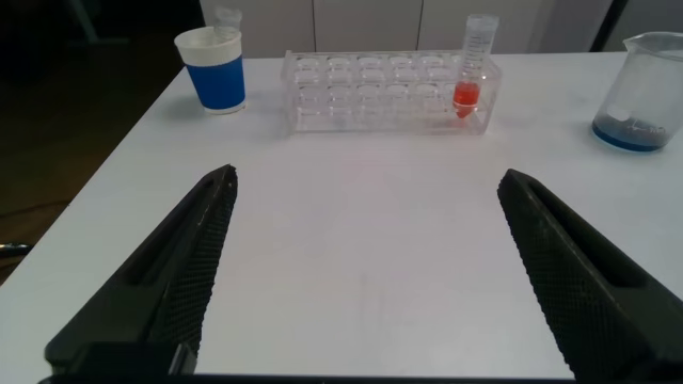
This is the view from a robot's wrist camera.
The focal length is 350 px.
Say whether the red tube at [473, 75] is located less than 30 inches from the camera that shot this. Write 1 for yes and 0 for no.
1
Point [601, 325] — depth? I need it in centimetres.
It's 7.2 centimetres away.
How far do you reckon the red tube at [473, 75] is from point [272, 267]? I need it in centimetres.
29.0 centimetres
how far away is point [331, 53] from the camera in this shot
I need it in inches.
16.2 inches.
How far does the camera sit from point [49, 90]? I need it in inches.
Estimated at 89.3 inches.
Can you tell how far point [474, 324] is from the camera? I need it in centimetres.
I'd estimate 23.4 centimetres.
